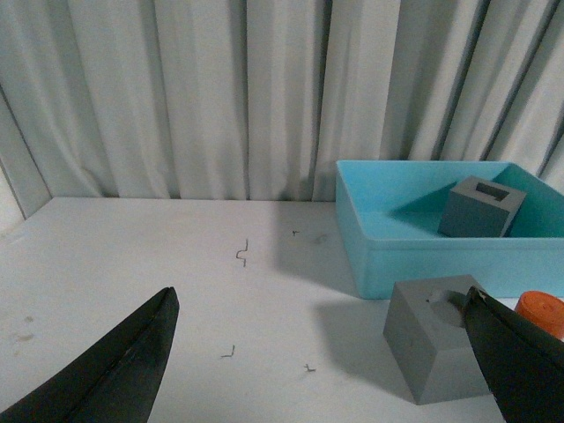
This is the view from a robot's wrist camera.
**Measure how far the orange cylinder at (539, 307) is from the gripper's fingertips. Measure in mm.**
349

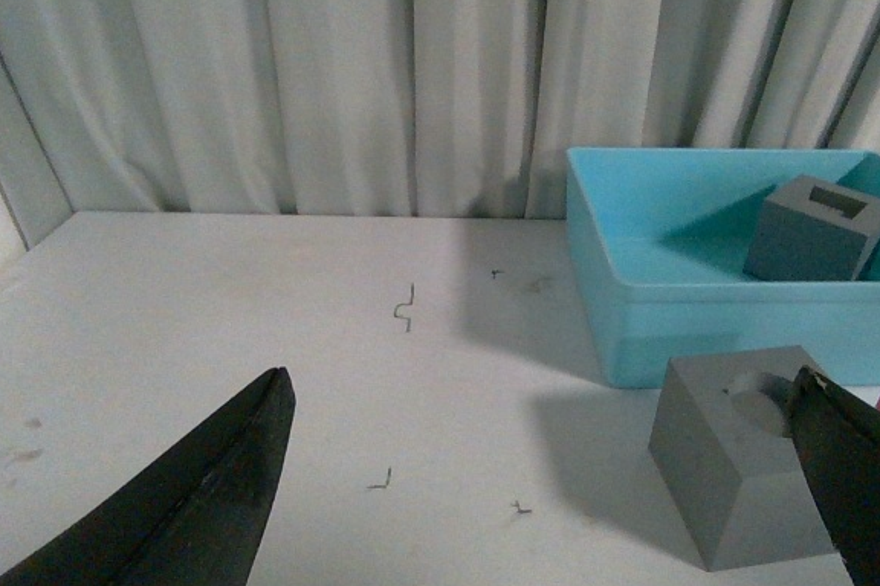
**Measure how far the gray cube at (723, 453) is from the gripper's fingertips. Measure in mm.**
257

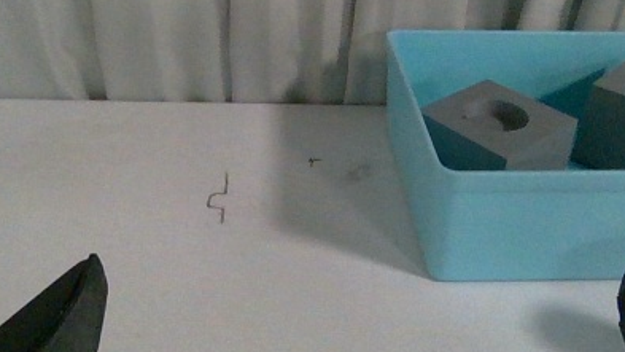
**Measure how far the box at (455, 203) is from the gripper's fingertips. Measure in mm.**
331

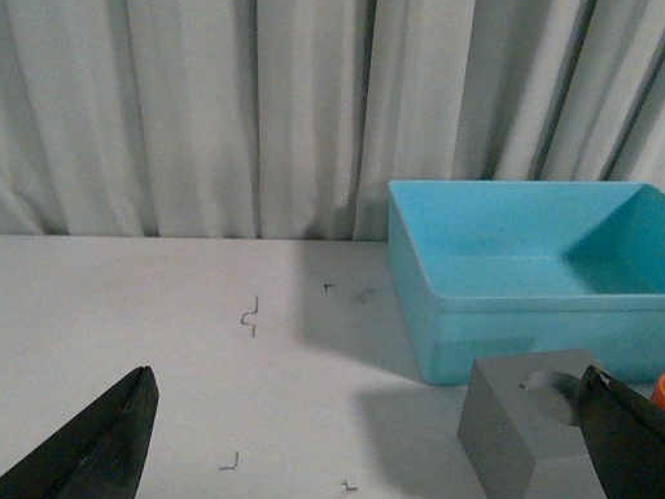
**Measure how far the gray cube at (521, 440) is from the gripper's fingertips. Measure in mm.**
256

